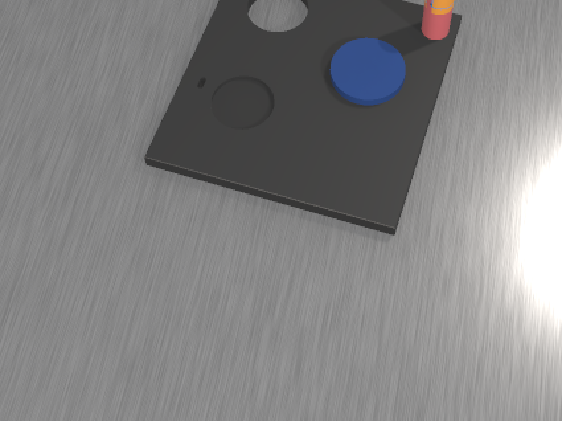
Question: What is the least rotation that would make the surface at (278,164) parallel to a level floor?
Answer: Approximately 0°

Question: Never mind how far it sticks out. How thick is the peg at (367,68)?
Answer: Approximately 5.4 cm

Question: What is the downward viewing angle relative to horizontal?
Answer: Approximately 63°

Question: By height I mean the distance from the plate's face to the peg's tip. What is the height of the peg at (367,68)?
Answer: Approximately 0.7 cm

